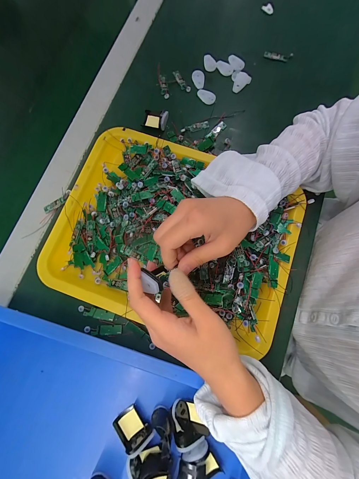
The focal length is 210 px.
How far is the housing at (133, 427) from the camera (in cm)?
25.9
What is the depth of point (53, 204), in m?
0.326
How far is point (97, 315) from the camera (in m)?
0.294
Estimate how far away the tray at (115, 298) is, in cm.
29.7
